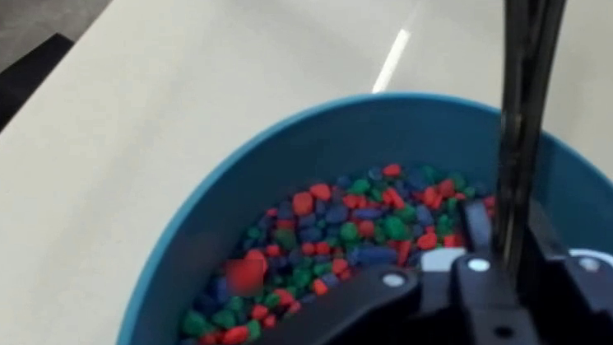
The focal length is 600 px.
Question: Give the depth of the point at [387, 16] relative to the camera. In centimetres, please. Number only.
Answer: 27.9

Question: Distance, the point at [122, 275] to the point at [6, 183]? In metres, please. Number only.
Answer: 0.047

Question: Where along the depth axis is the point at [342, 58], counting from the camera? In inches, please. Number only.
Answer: 10.3

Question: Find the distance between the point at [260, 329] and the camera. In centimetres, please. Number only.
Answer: 17.4

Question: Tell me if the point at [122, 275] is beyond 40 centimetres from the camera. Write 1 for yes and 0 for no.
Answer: 0

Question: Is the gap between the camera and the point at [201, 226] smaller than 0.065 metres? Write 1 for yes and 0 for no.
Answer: 0

